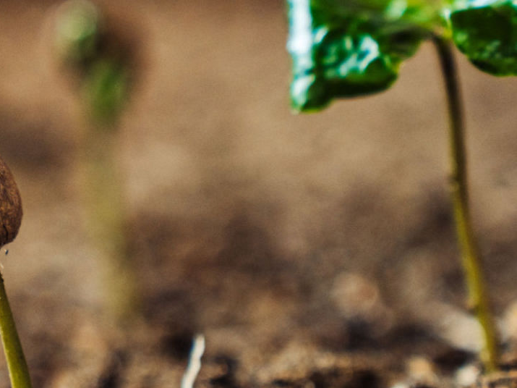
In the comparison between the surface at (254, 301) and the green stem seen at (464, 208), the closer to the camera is the green stem seen at (464, 208).
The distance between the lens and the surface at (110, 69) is 22 cm.
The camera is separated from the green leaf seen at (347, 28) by 14 cm.
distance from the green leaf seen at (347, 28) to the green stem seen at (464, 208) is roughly 3 cm
